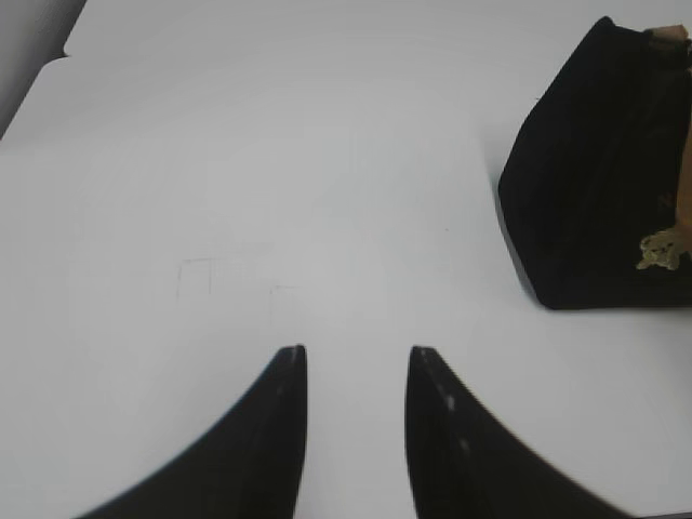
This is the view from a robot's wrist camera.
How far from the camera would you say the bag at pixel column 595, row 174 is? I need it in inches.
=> 11.1
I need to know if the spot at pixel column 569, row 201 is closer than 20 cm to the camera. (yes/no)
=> no
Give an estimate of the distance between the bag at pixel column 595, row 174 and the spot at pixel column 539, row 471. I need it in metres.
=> 0.242
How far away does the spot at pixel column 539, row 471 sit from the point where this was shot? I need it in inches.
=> 2.9
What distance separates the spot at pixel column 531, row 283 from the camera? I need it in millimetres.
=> 336
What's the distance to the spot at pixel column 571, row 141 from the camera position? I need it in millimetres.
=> 291
